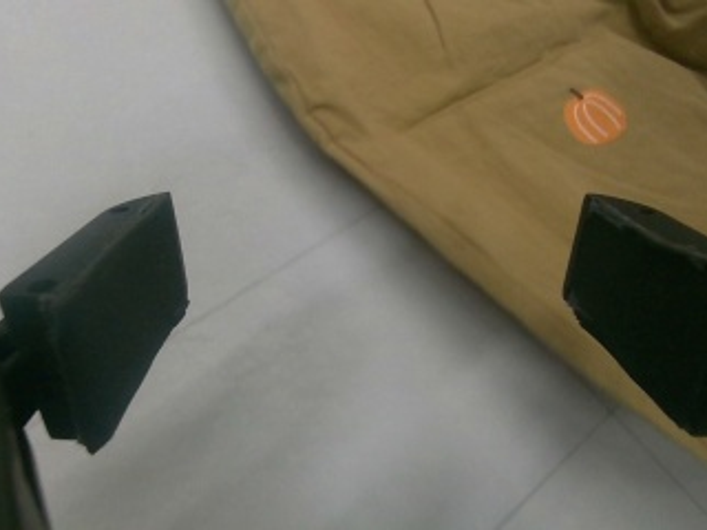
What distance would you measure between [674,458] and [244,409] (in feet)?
0.391

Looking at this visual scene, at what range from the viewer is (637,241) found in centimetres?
7.6

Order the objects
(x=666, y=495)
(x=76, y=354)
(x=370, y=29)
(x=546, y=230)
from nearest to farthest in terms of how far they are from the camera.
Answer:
1. (x=76, y=354)
2. (x=666, y=495)
3. (x=546, y=230)
4. (x=370, y=29)

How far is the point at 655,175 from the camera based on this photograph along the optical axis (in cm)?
17.6

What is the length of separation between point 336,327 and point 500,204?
71 millimetres

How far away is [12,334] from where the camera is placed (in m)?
0.064

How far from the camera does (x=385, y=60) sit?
7.20 inches

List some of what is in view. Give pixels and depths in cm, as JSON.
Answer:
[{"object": "pumpkin", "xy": [595, 118], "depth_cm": 18.4}]

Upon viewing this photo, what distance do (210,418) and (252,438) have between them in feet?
0.041

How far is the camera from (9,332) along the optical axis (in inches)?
2.54

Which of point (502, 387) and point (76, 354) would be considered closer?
point (76, 354)

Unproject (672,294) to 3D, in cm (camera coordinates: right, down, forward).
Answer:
(4.6, 0.4, 7.0)

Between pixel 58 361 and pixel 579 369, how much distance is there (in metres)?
0.131

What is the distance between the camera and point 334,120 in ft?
0.550

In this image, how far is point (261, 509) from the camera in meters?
0.118

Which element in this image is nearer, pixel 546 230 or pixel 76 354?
pixel 76 354

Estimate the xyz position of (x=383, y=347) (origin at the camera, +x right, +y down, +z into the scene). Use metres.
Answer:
(0.009, 0.024, 0.140)

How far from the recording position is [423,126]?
174 mm
